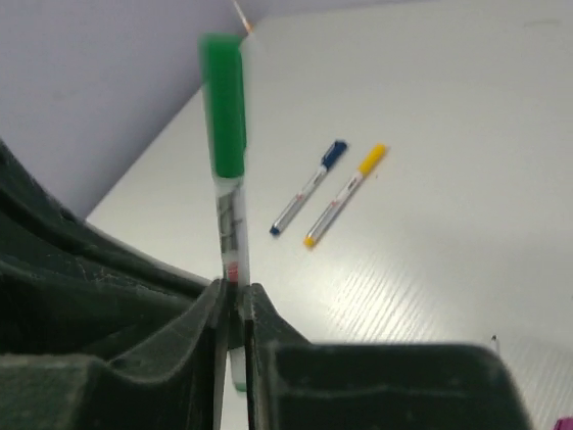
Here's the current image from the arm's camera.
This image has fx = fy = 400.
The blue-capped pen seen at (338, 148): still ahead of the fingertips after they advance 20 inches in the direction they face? No
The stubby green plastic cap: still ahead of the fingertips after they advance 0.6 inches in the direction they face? Yes
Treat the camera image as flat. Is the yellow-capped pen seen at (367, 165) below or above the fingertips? Above
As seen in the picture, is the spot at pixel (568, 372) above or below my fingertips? Below
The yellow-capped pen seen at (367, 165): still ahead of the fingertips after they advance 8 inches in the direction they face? Yes
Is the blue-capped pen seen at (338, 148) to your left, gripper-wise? No
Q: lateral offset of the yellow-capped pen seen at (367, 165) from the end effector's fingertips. Right: 5 inches
